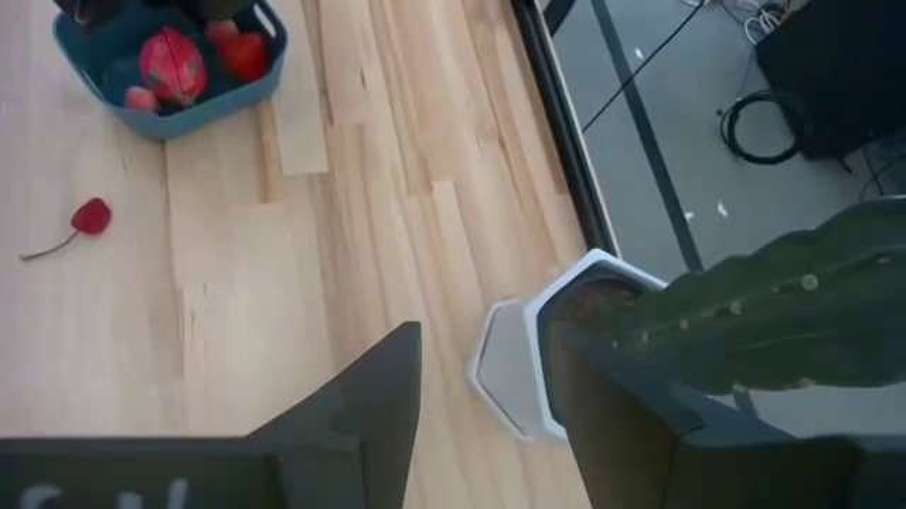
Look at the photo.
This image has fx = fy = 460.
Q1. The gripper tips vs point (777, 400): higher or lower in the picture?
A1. higher

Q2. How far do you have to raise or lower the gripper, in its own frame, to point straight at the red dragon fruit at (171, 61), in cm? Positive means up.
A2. 7.5

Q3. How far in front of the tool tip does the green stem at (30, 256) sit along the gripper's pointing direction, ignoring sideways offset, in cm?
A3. 22.3

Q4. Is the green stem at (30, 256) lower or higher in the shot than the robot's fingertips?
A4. higher

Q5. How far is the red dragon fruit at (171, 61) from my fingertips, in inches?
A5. 15.5

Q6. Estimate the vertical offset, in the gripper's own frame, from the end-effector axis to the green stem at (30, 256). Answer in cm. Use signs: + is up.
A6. -6.3

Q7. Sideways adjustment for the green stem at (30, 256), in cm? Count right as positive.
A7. -32.5

